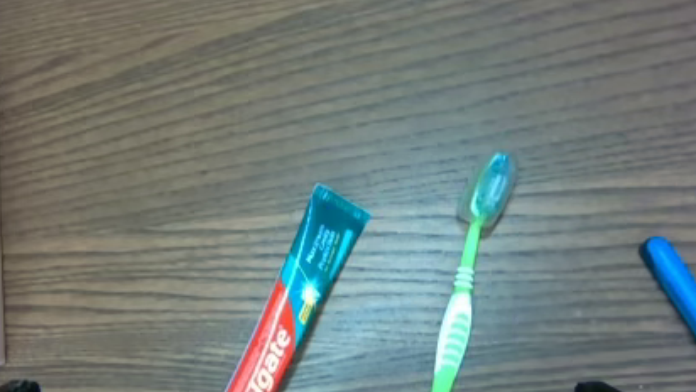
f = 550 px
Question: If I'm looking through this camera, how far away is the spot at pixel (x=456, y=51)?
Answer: 29.9 cm

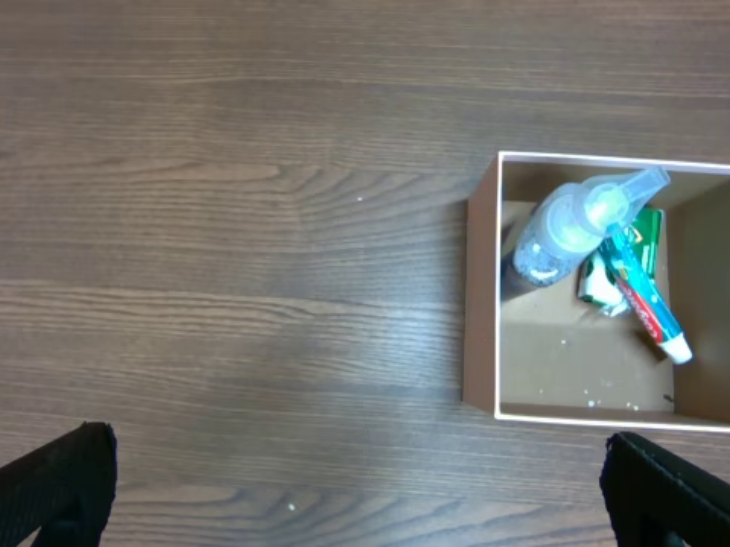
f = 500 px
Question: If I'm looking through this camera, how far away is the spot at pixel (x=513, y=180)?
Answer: 40.3 cm

